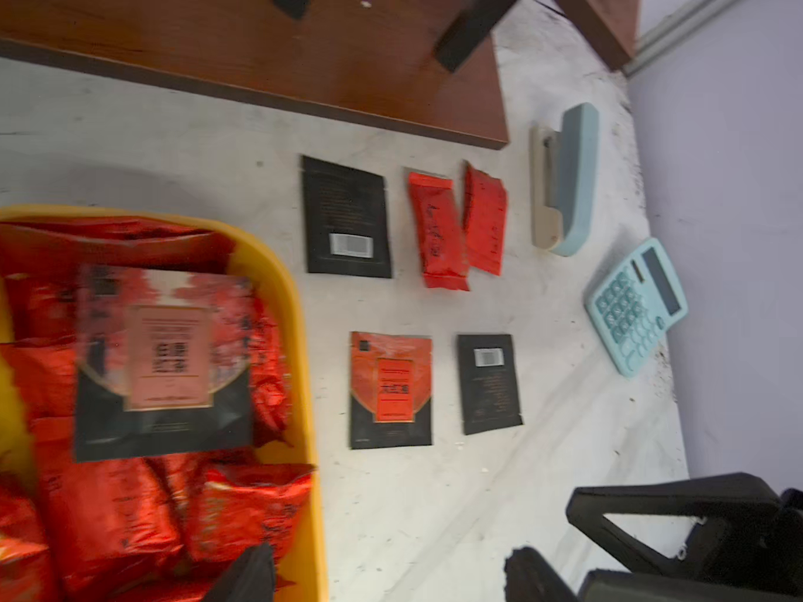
How long is the stapler located at (x=562, y=152) from one end to the other in cm? A rough figure will do. Spell it out.
=> Fifteen centimetres
Find the true width of the stapler located at (x=562, y=152). (in cm) A rough figure will do. Spell it out.
=> Seven centimetres
